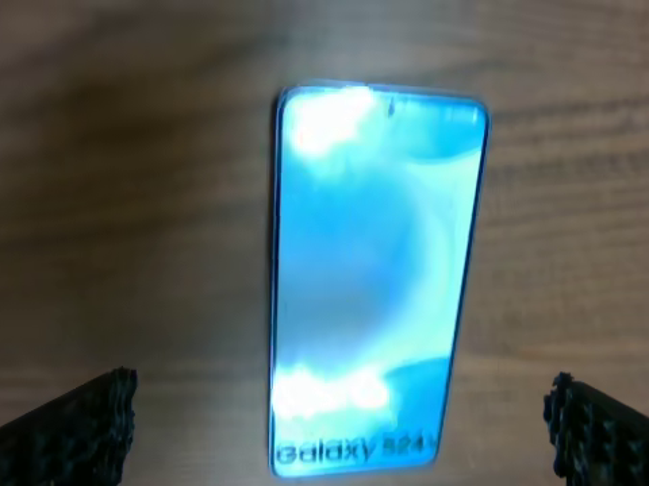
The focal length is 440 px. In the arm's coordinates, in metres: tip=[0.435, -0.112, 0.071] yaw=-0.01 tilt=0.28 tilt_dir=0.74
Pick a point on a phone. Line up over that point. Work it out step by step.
Phone: at (380, 146)
Spot straight below the gripper: (306, 288)
Offset right in the picture ~ 0.025 m
Offset up in the picture ~ 0.050 m
Picture right, in the arm's axes = (cos(yaw), sin(yaw)) = (cos(-0.01), sin(-0.01)) = (1.000, -0.010)
Picture up, in the arm's axes = (-sin(yaw), cos(yaw)) = (0.010, 1.000)
Move = offset right * picture right + offset up * picture up = 0.025 * (1.000, -0.010) + 0.050 * (0.010, 1.000) = (0.026, 0.050) m
New position = tip + move = (0.435, -0.112) + (0.026, 0.050) = (0.461, -0.062) m
Distance to move = sqrt(0.026**2 + 0.050**2) = 0.056 m
Lined up already (within 0.02 m)? 0.056 >= 0.02, so no
